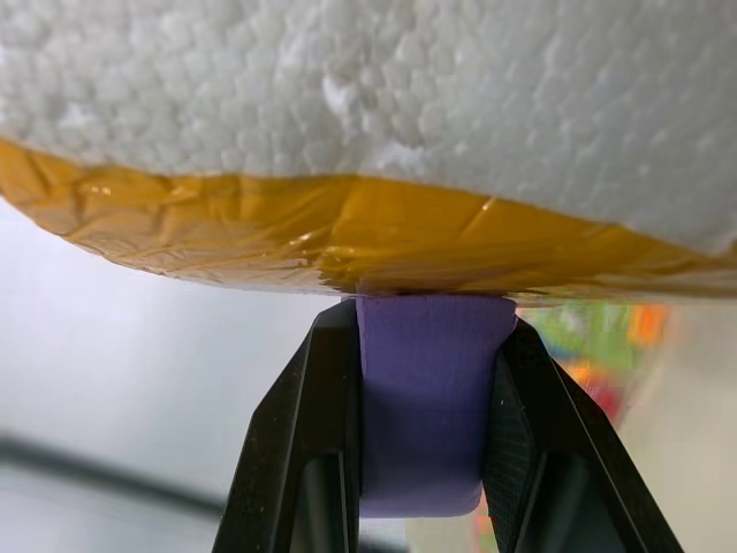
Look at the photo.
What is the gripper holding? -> The gripper is holding a purple block between its two black jaws.
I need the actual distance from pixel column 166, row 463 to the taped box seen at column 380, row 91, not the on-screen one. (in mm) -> 868 mm
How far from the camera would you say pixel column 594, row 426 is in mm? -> 63 mm
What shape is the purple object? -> A rectangular block with rounded lower corners.
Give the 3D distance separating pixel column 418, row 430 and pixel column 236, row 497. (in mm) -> 31 mm
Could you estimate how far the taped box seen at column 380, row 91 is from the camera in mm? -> 40 mm
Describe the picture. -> A close-up shows a black gripper holding a purple block against a white foam object edged with shiny amber tape, with a blurry background of pale surfaces and some colourful items.
